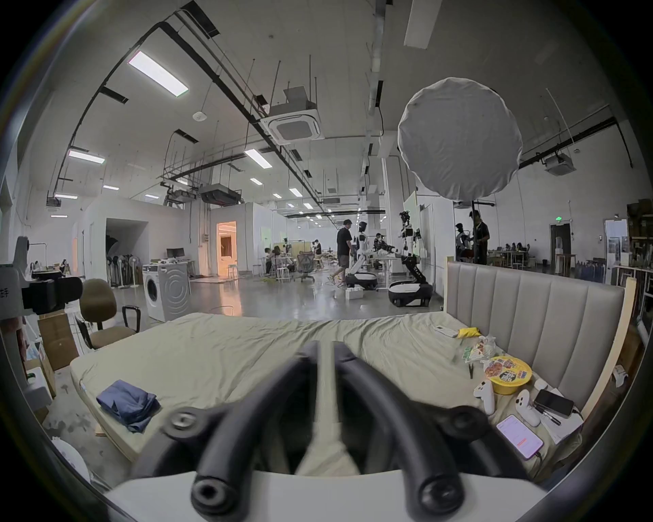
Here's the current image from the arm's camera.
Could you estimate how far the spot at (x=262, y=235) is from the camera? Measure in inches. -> around 300.2 inches
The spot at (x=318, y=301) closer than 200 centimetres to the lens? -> no
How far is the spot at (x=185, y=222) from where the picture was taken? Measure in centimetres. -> around 659.6 centimetres
